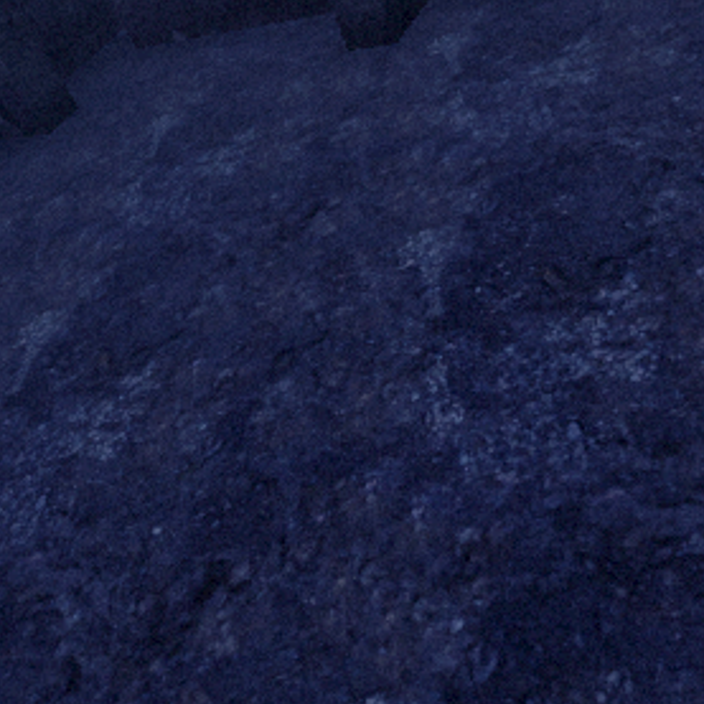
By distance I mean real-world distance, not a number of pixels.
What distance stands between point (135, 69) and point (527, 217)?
7288 mm

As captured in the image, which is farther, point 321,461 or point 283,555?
point 321,461

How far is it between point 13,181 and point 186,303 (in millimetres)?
4392

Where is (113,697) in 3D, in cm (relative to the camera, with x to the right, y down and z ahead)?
(-114, 165, 405)

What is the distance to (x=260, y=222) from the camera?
6787 millimetres

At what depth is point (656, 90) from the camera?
6064 mm

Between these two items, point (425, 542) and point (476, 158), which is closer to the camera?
point (425, 542)

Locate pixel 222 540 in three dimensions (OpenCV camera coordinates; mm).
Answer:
(-692, 1008, 4494)

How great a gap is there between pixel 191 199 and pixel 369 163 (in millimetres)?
1784

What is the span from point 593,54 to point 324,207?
269 centimetres

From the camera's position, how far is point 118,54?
11628 millimetres

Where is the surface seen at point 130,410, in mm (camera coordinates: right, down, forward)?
(-1484, 381, 5601)

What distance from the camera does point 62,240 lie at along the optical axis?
7.89 m

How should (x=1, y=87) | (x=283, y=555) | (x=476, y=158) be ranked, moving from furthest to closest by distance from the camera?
(x=1, y=87) → (x=476, y=158) → (x=283, y=555)

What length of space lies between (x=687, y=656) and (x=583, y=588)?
0.50 meters

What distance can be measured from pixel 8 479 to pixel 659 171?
15.8 ft

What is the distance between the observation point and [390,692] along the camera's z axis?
11.6ft

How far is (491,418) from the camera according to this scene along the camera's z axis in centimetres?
440

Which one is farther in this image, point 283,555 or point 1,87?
point 1,87

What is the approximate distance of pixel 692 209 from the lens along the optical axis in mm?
4977

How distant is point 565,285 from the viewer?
193 inches

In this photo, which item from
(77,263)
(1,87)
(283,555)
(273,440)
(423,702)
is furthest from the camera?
(1,87)

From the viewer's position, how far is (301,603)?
13.2 ft
